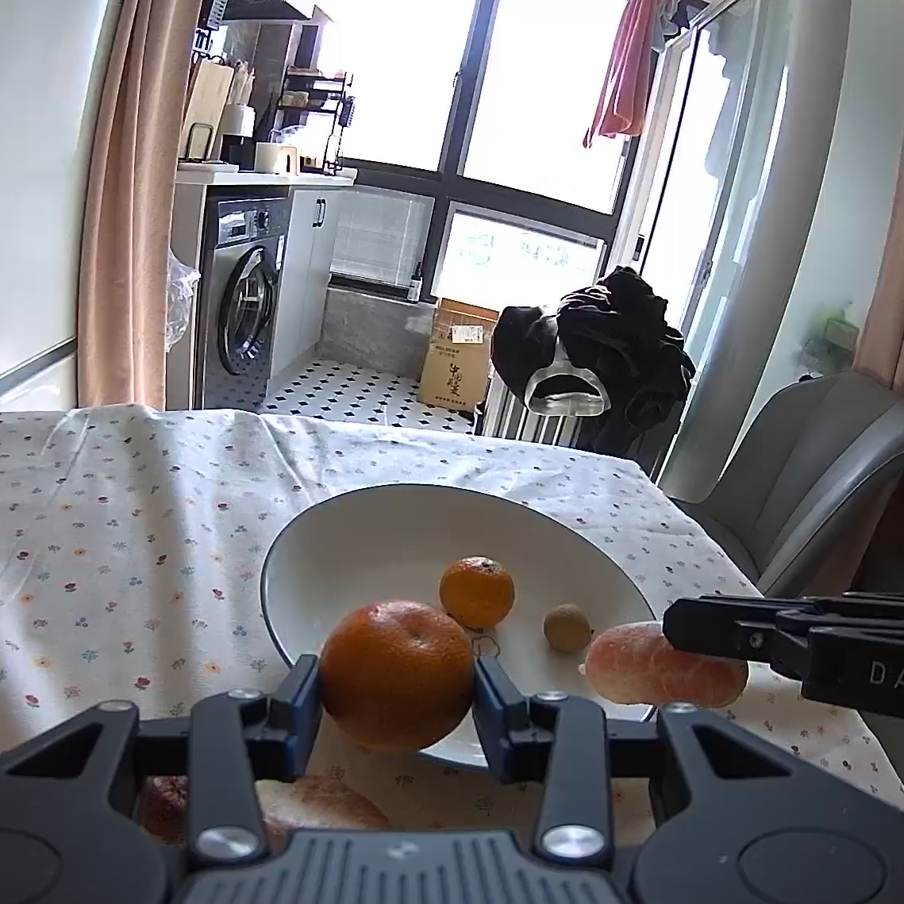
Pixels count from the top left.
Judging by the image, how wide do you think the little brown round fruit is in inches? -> The true width of the little brown round fruit is 1.0 in.
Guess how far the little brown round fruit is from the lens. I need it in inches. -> The little brown round fruit sits 12.2 in from the camera.
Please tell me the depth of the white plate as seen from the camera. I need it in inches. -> The distance from the camera to the white plate is 12.6 in.
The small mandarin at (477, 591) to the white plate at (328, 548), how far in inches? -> The small mandarin and the white plate sit about 3.3 in from each other.
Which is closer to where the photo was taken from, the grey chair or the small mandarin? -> Between the small mandarin and the grey chair, the nearer to the camera turns out to be the small mandarin.
